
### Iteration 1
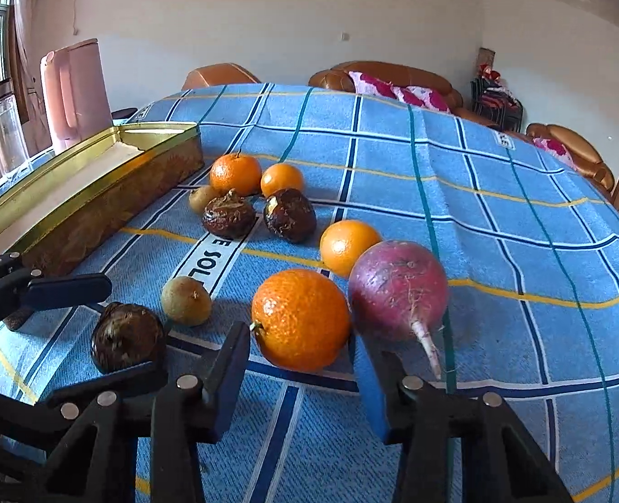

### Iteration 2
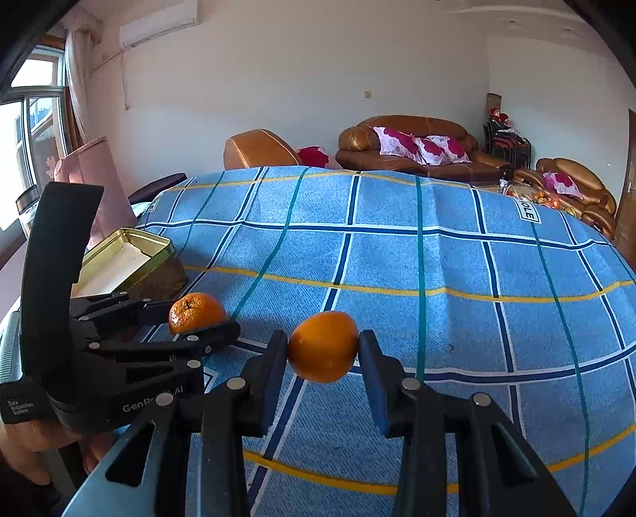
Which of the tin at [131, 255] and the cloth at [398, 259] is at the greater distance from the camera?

the tin

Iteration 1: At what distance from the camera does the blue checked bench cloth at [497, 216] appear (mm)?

242 mm

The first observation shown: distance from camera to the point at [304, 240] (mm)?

200 mm

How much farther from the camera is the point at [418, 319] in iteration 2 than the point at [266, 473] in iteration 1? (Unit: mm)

94 mm

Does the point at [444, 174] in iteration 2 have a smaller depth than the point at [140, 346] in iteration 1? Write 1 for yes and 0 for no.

0

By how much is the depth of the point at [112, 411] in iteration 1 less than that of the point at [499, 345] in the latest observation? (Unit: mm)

94 mm

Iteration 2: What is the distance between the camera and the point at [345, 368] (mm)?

112 mm

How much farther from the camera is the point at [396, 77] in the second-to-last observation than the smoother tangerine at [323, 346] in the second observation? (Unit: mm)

2278 mm

